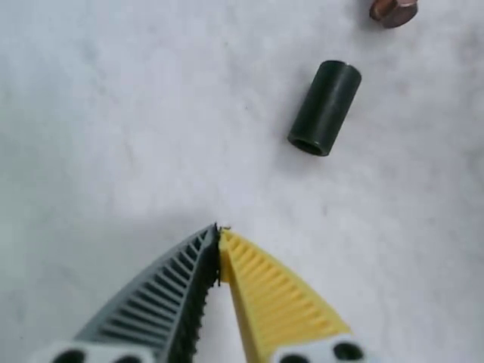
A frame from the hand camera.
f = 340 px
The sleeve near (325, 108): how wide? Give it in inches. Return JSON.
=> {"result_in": 0.7}
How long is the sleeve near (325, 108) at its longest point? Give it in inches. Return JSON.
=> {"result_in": 1.4}
